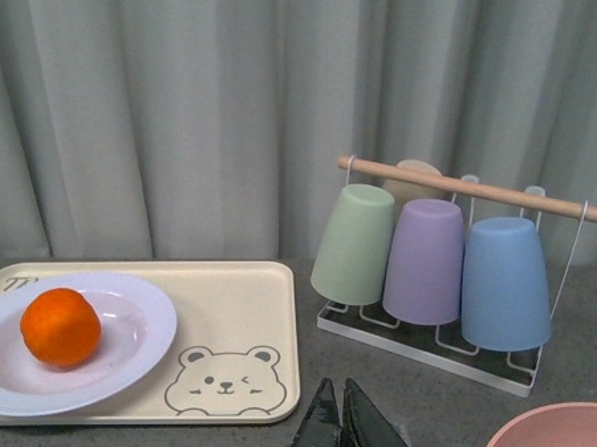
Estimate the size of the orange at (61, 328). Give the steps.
Physical span: about 7.7 cm
Opposite edges: (33, 300), (88, 356)
Span in pixels = sqrt((88 - 33)^2 + (356 - 300)^2) = 78 px
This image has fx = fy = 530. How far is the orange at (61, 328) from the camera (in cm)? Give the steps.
Depth = focal length * physical span / span in pixels = 530 * 7.7 / 78 = 52.3 cm
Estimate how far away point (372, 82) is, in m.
0.648
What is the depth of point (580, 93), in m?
0.658
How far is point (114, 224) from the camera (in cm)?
70.9
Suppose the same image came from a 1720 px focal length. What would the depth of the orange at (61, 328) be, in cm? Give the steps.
Depth = focal length * physical span / span in pixels = 1720 * 7.7 / 78 = 169.8 cm
